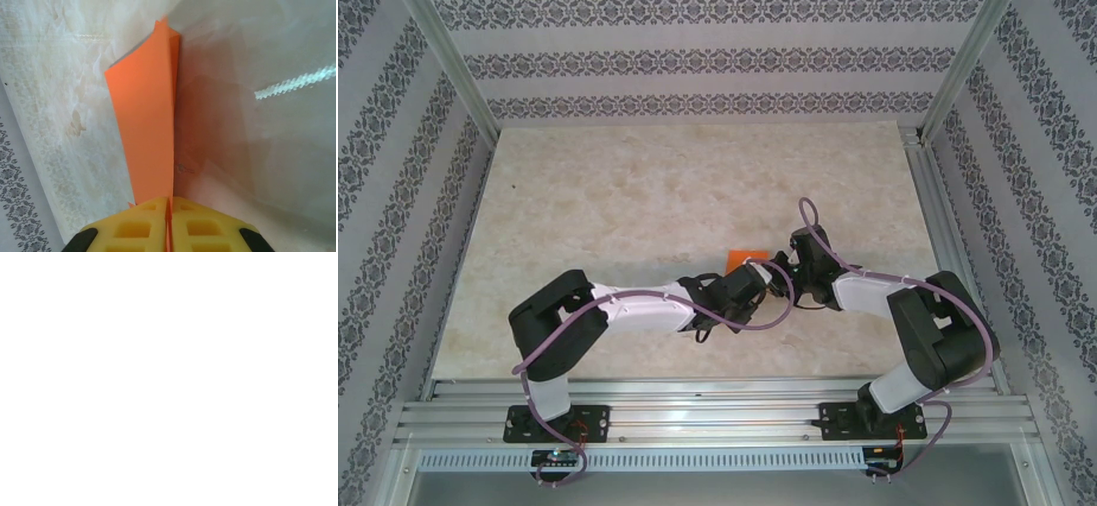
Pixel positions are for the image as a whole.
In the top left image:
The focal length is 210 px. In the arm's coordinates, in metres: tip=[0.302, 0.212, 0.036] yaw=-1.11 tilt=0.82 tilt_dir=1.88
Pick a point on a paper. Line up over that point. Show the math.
Paper: pixel (147, 120)
Spot straight below the gripper: (204, 183)
Gap right in the picture ~ -0.043 m
Gap up in the picture ~ 0.027 m
Picture right, in the arm's axes = (cos(yaw), sin(yaw)) = (cos(-1.11), sin(-1.11)) = (0.445, -0.896)
Picture up, in the arm's axes = (-sin(yaw), cos(yaw)) = (0.896, 0.445)
Move = gap right * picture right + gap up * picture up = -0.043 * (0.445, -0.896) + 0.027 * (0.896, 0.445) = (0.005, 0.051) m
Target = tip + move = (0.302, 0.212) + (0.005, 0.051) = (0.307, 0.263) m
Length of the move = sqrt(0.005**2 + 0.051**2) = 0.051 m
Lined up before moving (within 0.02 m)? 0.051 >= 0.02, so no
